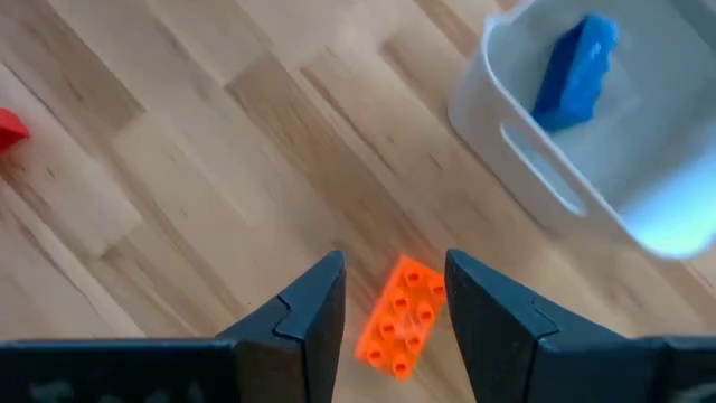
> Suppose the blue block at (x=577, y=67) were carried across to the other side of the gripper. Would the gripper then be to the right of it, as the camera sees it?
Yes
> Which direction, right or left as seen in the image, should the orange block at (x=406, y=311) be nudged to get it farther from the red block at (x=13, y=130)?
Right
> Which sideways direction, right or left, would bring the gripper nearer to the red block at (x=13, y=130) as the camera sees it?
Left
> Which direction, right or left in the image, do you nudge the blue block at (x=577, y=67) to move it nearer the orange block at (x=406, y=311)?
Left
